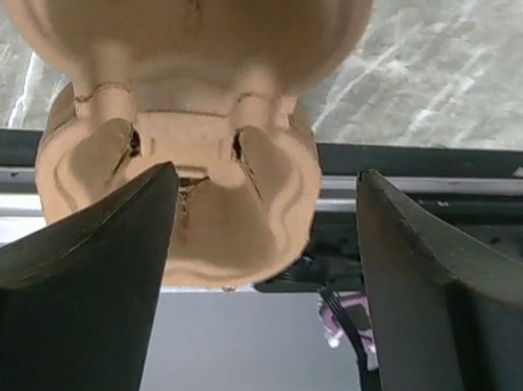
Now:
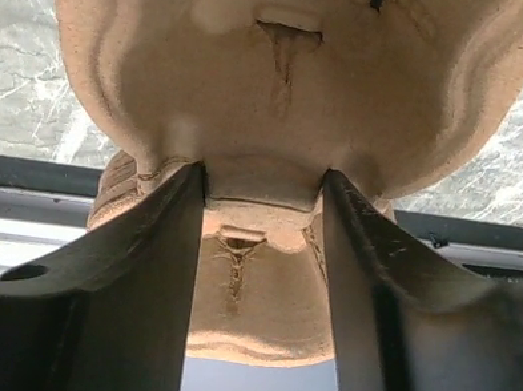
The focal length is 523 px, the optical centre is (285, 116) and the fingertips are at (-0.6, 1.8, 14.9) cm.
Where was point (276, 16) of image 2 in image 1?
out of view
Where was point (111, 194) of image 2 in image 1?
[55, 124]
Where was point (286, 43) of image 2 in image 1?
out of view
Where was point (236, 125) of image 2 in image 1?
[157, 50]
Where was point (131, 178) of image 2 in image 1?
[70, 106]
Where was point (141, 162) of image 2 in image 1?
[77, 85]
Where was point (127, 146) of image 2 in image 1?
[62, 69]
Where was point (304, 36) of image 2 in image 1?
out of view
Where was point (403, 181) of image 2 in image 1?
[302, 79]
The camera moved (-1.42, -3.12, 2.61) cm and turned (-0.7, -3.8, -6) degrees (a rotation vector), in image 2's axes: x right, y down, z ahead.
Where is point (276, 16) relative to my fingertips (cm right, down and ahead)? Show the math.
Same point in image 1: out of view, so can't triangulate
Estimated depth ≈ 16.0 cm
Right of the camera = (x - centre x) * depth / focal length = (276 - 285) * 16.0 / 523 = -0.3 cm
Down from the camera = (y - centre y) * depth / focal length = (16 - 116) * 16.0 / 523 = -3.1 cm
From the fingertips = (right, down, depth) - fingertips = (-0.3, -3.1, 16.0) - (-0.6, 1.8, 14.9) = (0.3, -4.9, 1.1) cm
Between the fingers? no
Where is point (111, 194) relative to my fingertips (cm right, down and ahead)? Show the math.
Same point in image 1: (55, 124)
Lens distortion: small
Without the rotation = (55, 124) rotated by (0.7, 3.8, 6) degrees = (96, 96)
Shift in y = 96 - 194 = -98 px
Pixels from centre = 96 - 116 = -20 px
Depth = (focal length * move down - pixels from centre * move ahead) / shift = (523 * (-3.12) - (-20) * 2.61) / (-98) = (-1631.76 - (-52.2)) / (-98) = -1579.56 / (-98) = 16.1 cm
Right of the camera = (x - centre x) * depth / focal length = (111 - 285) * 16.1 / 523 = -5.4 cm
Down from the camera = (y - centre y) * depth / focal length = (194 - 116) * 16.1 / 523 = 2.4 cm
From the fingertips = (right, down, depth) - fingertips = (-5.4, 2.4, 16.1) - (-0.6, 1.8, 14.9) = (-4.8, 0.6, 1.2) cm
Between the fingers? maybe
